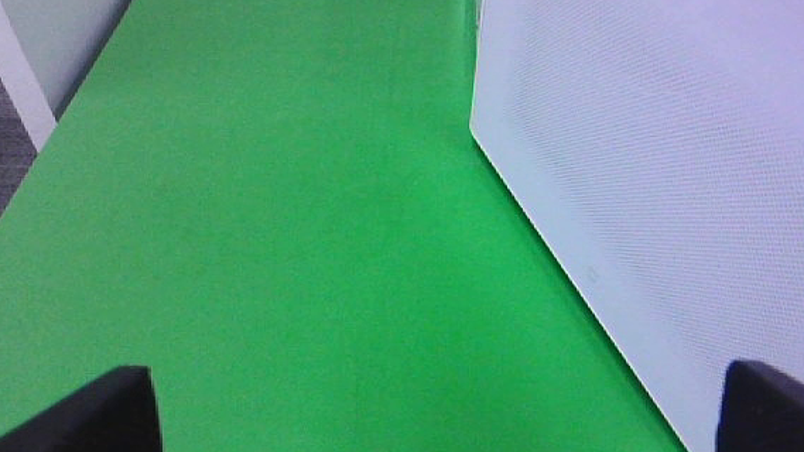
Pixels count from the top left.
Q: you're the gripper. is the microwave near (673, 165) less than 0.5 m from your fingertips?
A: yes
